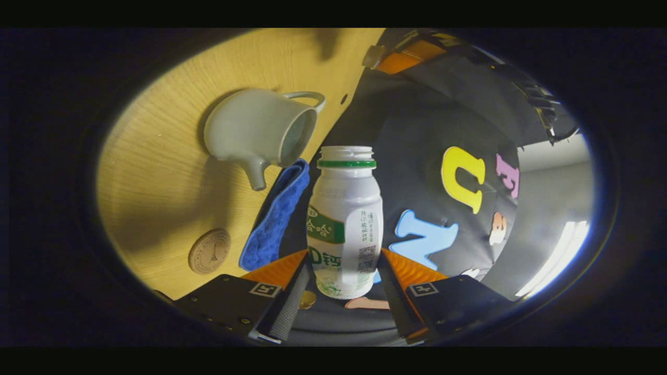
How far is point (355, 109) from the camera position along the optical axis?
1.549 feet

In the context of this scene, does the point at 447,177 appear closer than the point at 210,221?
No

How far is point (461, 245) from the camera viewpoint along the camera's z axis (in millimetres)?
459

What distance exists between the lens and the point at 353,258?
10.8cm

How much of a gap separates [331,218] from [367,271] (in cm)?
6.6

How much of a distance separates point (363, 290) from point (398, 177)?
1.420 ft

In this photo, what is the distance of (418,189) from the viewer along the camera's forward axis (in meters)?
0.472

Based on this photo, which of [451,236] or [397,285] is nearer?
[397,285]

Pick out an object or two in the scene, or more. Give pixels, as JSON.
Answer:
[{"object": "blue cloth", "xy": [276, 216]}, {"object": "coaster", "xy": [209, 251]}]

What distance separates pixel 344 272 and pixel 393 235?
0.426 meters

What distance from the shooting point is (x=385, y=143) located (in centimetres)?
47.1

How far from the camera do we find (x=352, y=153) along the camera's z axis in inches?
3.72

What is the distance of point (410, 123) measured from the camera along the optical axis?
447mm

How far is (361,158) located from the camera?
0.096 meters

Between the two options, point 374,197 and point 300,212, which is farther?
point 300,212

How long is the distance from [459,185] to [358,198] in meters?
0.561

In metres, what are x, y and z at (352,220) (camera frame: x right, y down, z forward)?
(0.012, 0.014, 0.097)

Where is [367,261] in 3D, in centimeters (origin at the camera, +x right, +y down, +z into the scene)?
(2.6, 5.4, 11.3)
